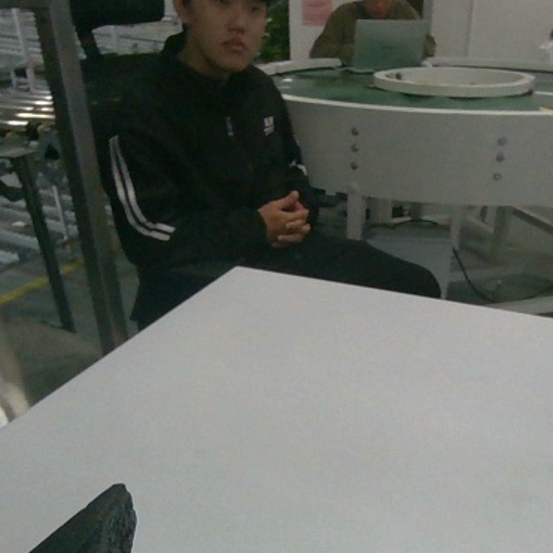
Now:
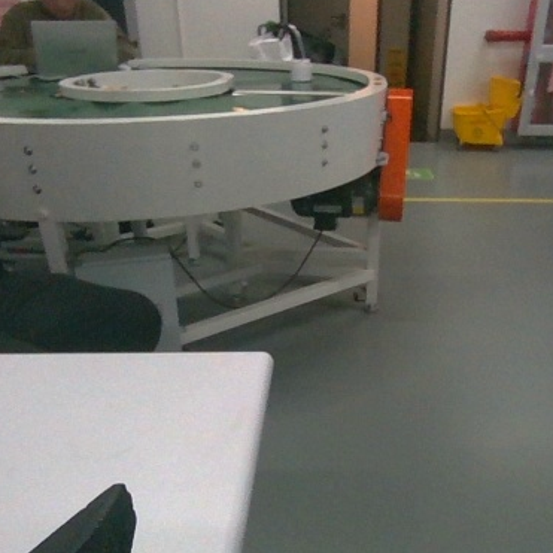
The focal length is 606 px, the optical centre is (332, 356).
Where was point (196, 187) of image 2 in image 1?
[494, 179]
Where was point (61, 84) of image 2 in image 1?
[376, 76]
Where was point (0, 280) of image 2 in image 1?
[315, 239]
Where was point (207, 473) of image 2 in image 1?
out of view
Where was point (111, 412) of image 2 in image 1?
[463, 348]
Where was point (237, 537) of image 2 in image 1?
out of view
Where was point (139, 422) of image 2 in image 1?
[488, 360]
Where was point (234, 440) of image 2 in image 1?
out of view
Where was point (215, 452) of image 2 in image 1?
out of view
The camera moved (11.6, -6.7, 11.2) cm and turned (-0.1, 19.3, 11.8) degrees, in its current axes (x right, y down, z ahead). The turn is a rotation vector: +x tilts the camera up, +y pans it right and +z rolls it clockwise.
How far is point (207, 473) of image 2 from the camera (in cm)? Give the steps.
In image 1: out of view, so can't triangulate
Depth ≈ 47.8 cm
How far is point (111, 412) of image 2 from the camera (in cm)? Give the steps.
In image 1: (463, 348)
Lens distortion: small
Without the rotation = (463, 348) rotated by (0.1, -19.3, -11.8) degrees = (253, 342)
Shift in x = 253 - 111 = 142 px
Pixels from centre = 253 - 332 = -79 px
Depth = (focal length × move right - pixels from centre × move ahead) / shift = (606 × 11.6 - (-79) × 11.2) / 142 = (7029.6 - (-884.8)) / 142 = 7914.4 / 142 = 55.7 cm
